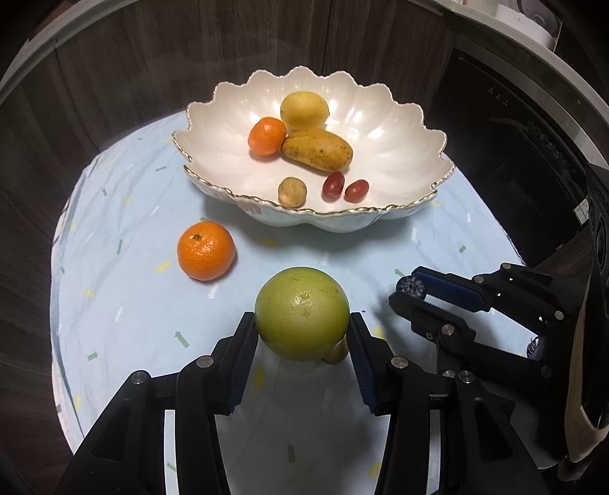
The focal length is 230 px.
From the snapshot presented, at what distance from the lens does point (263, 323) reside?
101 millimetres

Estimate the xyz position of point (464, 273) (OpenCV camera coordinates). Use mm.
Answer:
(169, 15, 198)

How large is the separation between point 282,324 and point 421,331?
0.08 m

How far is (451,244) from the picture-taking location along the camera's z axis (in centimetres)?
21.3

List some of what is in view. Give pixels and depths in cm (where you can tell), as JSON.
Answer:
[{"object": "white scalloped bowl", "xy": [403, 152], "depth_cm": 24.8}, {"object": "dark appliance", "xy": [513, 152]}, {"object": "large green round fruit", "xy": [302, 313], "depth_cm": 9.5}]

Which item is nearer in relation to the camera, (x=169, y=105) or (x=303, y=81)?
(x=303, y=81)

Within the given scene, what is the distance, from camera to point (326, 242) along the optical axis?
8.13 inches

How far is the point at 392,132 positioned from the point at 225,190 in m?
0.24

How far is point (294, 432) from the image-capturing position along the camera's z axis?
133mm

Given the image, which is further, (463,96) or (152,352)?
(463,96)

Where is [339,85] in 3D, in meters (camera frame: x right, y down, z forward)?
(0.056, -0.255, 0.271)

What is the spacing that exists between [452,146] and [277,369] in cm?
80.6

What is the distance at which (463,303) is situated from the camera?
4.76 inches

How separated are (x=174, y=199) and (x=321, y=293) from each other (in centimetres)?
20.4

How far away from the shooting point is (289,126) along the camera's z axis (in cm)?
25.9

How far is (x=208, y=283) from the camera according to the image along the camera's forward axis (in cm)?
18.2

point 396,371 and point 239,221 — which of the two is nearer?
point 396,371

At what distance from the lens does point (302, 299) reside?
0.10 m
